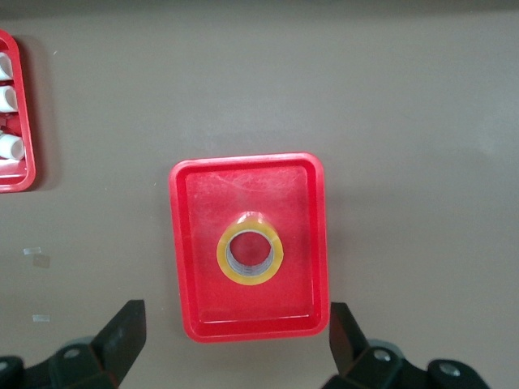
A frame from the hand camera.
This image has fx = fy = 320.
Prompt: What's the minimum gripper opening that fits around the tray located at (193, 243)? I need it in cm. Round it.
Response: roughly 27 centimeters

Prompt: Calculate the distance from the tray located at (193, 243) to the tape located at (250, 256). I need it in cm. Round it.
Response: roughly 11 centimeters

